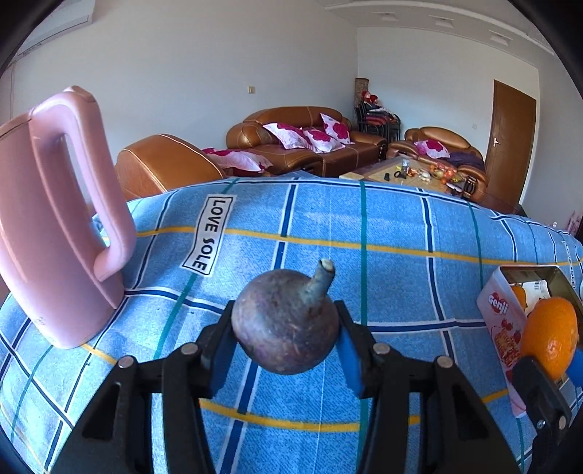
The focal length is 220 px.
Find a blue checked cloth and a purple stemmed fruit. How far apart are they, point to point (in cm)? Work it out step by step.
Blue checked cloth: pixel (415, 255), depth ≈ 20.1 cm
Purple stemmed fruit: pixel (284, 318), depth ≈ 8.2 cm
Gap in the image plane ≈ 13.6 cm
Depth gap = 20.1 - 8.2 = 11.9 cm
Straight-line distance = √(gap in the image plane² + depth gap²) = √(13.6² + 11.9²) = 18.1 cm
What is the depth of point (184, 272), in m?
0.199
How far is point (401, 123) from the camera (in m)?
3.140
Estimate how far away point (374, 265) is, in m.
0.198
